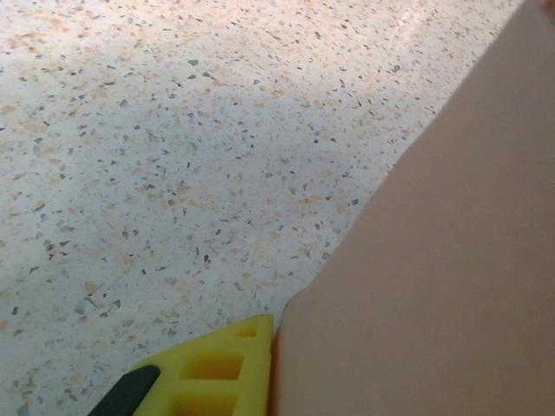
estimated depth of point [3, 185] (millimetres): 111
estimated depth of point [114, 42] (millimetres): 148
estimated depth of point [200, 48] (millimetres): 158
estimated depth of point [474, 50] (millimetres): 212
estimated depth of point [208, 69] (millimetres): 154
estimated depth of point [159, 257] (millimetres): 113
